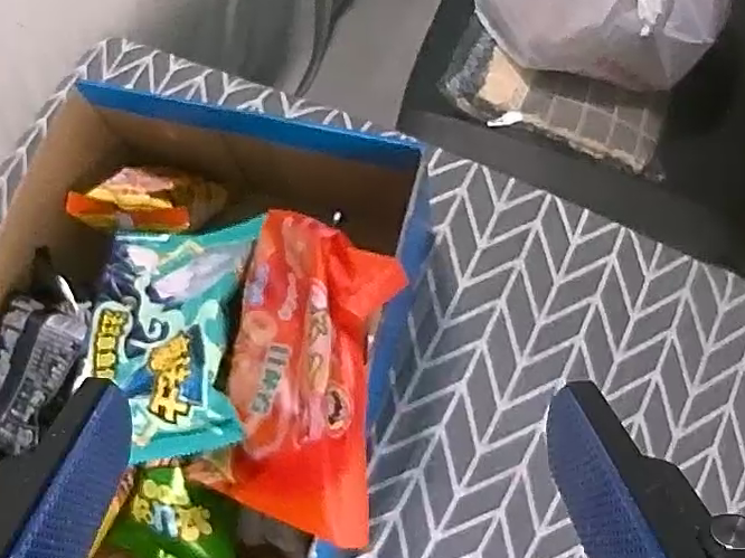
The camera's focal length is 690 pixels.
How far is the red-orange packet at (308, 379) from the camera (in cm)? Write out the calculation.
Real span ≈ 13.0 cm
Opposite edges: (288, 523), (331, 227)
Span in pixels = √((331 − 288)² + (523 − 227)²) = 299 px
Distance = focal length × real span / span in pixels = 690 × 13.0 / 299 = 30.0 cm
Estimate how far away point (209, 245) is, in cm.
38.8
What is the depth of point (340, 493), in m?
0.267
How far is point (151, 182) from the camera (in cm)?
41.5
